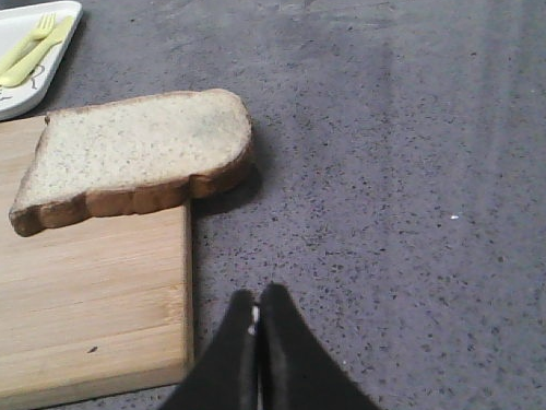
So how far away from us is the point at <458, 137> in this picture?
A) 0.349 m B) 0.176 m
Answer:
A) 0.349 m
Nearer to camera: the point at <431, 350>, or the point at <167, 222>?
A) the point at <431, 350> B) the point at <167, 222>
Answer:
A) the point at <431, 350>
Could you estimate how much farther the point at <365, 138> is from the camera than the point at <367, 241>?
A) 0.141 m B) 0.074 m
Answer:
B) 0.074 m
